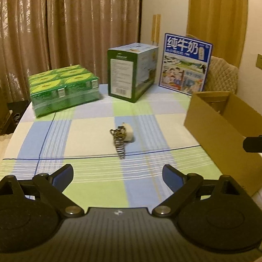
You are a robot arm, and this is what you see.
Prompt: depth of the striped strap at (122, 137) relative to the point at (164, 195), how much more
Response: Approx. 9.6 cm.

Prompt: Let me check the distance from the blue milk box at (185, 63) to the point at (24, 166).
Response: Approx. 73.7 cm.

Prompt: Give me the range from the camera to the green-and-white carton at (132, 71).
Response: Approx. 52.8 cm.

